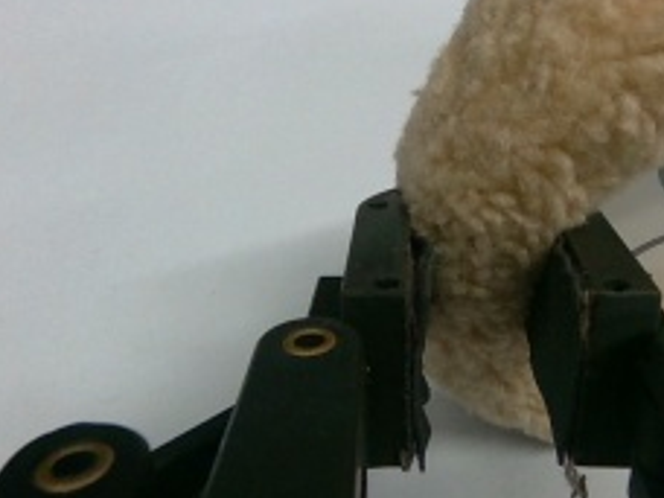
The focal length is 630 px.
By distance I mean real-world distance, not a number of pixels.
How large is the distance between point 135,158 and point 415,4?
126 mm

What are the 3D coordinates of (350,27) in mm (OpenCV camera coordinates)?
(8, -85, 242)

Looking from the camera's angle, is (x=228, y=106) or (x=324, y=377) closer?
(x=324, y=377)

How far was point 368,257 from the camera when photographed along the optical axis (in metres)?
0.086

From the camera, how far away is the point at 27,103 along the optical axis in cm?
22.1

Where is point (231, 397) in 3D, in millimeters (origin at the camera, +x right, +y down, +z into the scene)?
(-23, 35, 155)

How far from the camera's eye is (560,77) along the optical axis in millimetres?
79

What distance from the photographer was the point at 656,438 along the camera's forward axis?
70 mm

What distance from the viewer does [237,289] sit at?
0.173 m

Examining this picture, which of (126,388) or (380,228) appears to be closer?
(380,228)

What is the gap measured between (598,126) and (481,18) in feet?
0.074

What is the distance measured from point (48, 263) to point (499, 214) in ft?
0.446

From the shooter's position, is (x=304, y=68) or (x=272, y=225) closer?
(x=272, y=225)

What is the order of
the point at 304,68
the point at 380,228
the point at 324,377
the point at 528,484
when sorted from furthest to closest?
the point at 304,68
the point at 528,484
the point at 380,228
the point at 324,377

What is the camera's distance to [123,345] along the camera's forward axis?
0.542 ft

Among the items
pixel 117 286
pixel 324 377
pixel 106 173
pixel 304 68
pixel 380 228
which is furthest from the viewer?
pixel 304 68

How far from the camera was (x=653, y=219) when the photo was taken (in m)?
0.108

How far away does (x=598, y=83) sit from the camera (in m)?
0.078

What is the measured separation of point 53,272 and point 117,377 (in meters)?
0.039

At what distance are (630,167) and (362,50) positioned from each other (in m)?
0.164

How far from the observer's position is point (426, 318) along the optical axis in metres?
0.094

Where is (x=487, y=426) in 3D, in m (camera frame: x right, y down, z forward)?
(0.037, 0.042, 0.146)

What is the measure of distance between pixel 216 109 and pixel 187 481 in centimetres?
16.5
